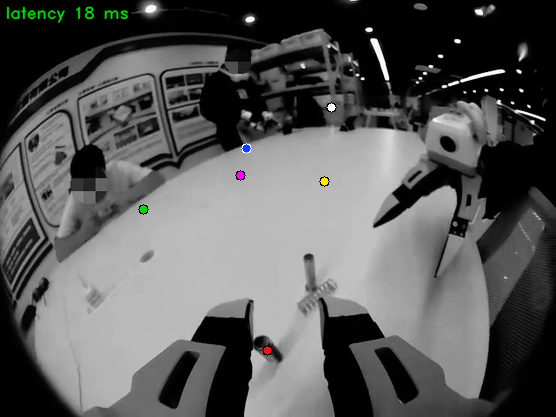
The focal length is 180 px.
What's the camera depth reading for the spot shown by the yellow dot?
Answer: 48.4 centimetres
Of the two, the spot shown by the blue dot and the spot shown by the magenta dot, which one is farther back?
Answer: the spot shown by the blue dot
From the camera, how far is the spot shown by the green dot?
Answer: 55.9 centimetres
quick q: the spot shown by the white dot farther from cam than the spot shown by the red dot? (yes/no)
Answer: yes
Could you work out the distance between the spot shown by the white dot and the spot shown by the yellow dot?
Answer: 186.0 centimetres
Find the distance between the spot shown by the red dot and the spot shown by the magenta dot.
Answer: 59.3 centimetres
